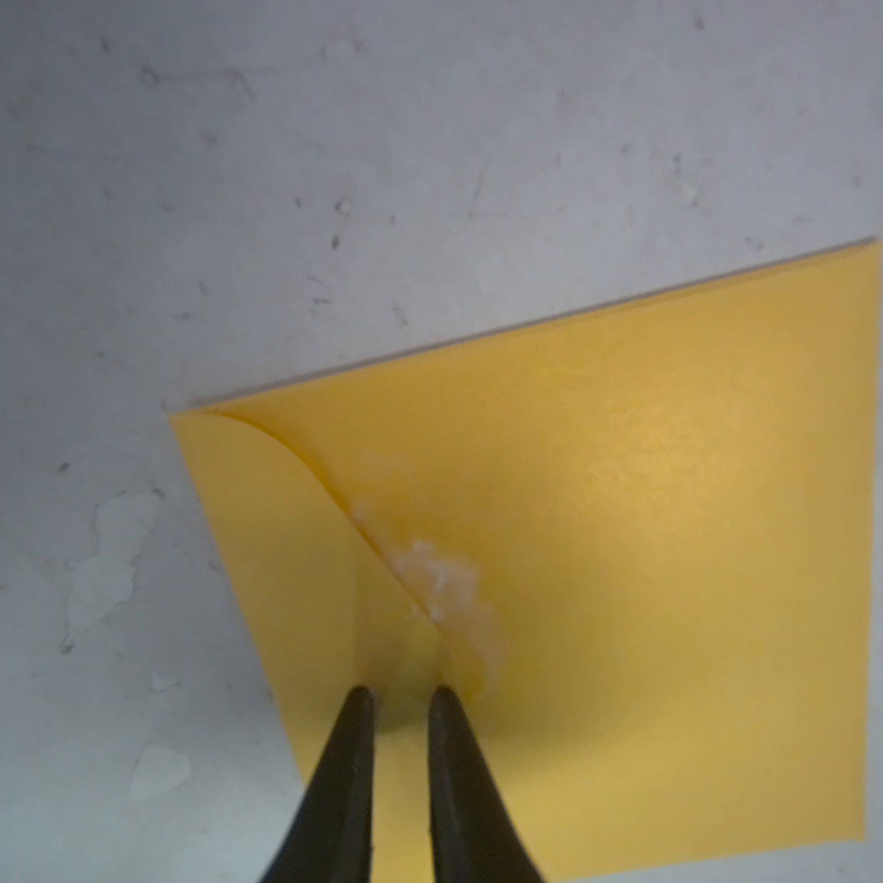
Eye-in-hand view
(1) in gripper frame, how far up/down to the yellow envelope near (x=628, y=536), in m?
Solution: Up: 0.035 metres
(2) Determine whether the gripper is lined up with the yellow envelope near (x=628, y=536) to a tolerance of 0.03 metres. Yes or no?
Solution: No
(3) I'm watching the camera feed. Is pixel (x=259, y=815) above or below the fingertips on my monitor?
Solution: Below
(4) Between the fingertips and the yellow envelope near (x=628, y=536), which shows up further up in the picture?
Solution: The yellow envelope near (x=628, y=536)
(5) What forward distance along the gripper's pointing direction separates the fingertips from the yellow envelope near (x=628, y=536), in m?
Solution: 0.007 metres
